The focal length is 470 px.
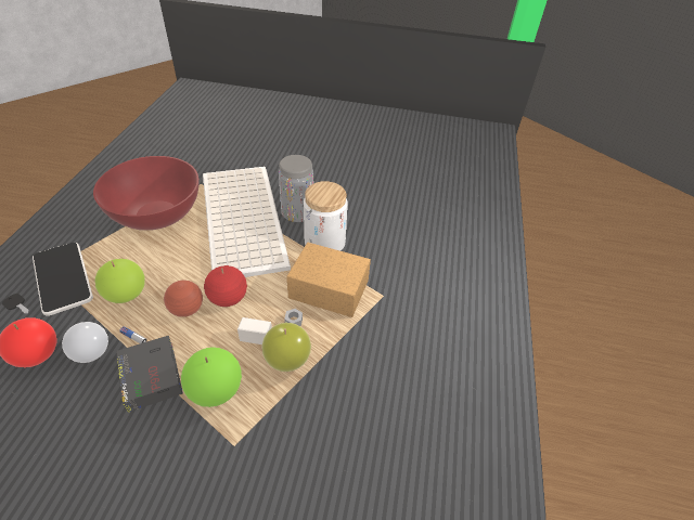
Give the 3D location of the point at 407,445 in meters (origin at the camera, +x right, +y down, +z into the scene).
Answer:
(0.078, 0.240, 0.609)

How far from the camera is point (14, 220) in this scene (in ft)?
6.814

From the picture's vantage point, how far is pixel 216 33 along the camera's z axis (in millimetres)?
1200

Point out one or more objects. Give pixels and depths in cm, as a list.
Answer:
- ball [183,298]: 70.0 cm
- box [329,278]: 73.3 cm
- block [253,330]: 68.6 cm

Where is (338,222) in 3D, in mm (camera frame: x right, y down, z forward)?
(-14, -63, 792)

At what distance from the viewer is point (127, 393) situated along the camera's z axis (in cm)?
61.3

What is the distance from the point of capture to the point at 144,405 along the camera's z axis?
0.628 metres

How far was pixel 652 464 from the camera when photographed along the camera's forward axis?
1.439 m

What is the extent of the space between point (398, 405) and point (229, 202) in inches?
20.06

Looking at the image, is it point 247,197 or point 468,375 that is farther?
point 247,197

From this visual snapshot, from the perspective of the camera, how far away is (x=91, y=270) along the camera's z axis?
0.797 meters

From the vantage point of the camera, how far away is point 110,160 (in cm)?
102.0

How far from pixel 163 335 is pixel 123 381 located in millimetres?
101

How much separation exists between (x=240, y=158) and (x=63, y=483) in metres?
0.698

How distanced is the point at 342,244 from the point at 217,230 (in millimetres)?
228

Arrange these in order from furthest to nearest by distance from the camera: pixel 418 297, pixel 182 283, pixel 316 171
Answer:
1. pixel 316 171
2. pixel 418 297
3. pixel 182 283

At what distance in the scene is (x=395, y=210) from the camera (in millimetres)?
943

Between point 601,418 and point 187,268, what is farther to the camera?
point 601,418
